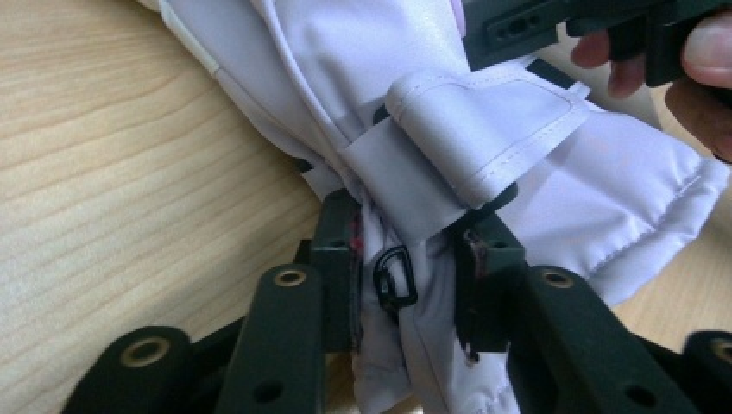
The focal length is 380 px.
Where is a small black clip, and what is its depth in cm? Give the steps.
Pixel: (392, 302)
Opposite edges: (387, 250), (399, 307)
Apparent span = sqrt((399 - 387)^2 + (307 - 250)^2) = 58 px
Physical span: about 1.4 cm
Depth = focal length * physical span / apparent span = 380 * 1.4 / 58 = 9.2 cm
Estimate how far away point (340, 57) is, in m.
0.090
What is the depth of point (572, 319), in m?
0.061
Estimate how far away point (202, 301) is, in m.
0.103
